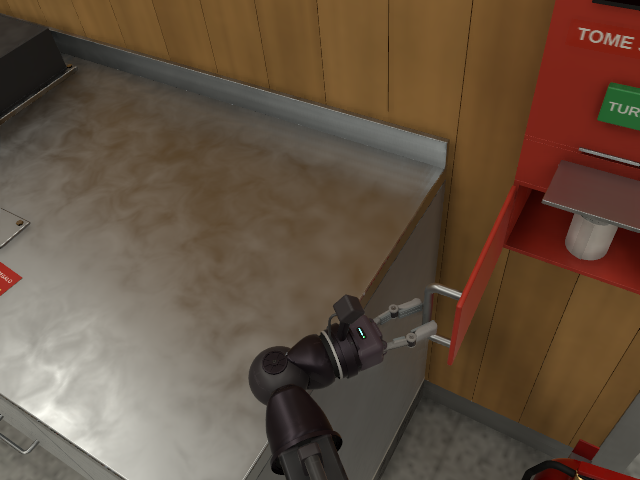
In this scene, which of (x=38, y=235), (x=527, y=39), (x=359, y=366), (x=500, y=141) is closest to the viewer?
(x=359, y=366)

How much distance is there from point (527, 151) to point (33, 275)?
780 mm

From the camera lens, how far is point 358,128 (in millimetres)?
1065

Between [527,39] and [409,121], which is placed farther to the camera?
[409,121]

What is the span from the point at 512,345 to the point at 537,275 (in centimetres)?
26.1

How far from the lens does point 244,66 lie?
112.7cm

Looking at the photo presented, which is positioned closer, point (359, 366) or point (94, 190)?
point (359, 366)

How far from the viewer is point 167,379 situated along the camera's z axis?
2.603 ft

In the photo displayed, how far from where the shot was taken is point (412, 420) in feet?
5.433

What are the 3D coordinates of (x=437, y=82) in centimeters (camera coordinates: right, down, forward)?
(18.8, -25.1, 92.0)

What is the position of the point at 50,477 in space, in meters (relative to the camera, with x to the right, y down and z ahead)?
(-0.764, 0.674, 1.635)

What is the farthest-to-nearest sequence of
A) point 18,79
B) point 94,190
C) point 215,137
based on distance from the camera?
1. point 18,79
2. point 215,137
3. point 94,190

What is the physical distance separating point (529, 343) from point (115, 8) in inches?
44.88

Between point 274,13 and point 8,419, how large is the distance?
1223 mm

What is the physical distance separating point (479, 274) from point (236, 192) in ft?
1.606

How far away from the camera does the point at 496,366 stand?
1394mm

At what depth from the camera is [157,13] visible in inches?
45.34

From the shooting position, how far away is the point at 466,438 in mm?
1609

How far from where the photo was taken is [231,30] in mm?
1078

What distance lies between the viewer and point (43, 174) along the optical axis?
110.9 cm

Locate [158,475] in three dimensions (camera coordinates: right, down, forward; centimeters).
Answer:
(-19.8, 28.9, 70.7)

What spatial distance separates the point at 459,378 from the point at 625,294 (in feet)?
1.953

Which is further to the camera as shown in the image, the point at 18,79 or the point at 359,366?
the point at 18,79
